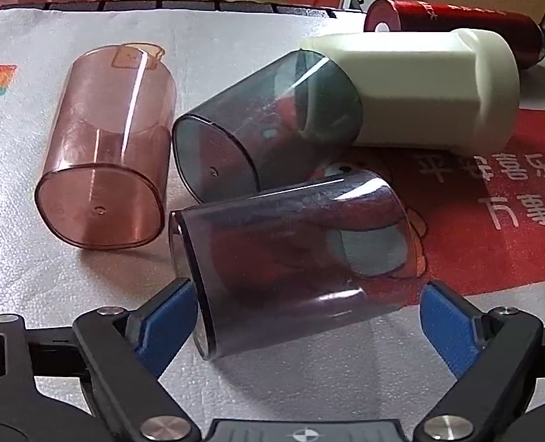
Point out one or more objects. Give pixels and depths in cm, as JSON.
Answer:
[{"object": "grey tumbler", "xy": [295, 259], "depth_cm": 16.5}]

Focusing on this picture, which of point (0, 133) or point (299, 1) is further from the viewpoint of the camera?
point (299, 1)

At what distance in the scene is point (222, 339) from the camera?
0.16 m

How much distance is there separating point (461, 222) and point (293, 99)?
131mm

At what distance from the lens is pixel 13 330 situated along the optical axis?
0.09 meters

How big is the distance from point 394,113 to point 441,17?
15.5 cm

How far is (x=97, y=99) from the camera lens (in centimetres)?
21.6

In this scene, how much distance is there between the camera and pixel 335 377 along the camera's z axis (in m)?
0.21

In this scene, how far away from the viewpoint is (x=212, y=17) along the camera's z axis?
0.41 m

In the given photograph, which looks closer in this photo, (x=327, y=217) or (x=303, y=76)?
(x=327, y=217)

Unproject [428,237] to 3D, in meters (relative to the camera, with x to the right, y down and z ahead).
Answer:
(0.091, 0.011, 0.271)

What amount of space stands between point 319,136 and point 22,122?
196 millimetres

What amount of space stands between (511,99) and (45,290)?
0.926 feet

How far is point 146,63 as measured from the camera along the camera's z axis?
0.24 m

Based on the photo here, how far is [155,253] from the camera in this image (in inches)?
9.42

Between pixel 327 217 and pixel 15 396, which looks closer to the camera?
pixel 15 396

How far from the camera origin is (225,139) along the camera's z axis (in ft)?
0.70

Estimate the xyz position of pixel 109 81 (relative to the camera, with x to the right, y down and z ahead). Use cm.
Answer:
(-8.3, -6.8, 22.5)
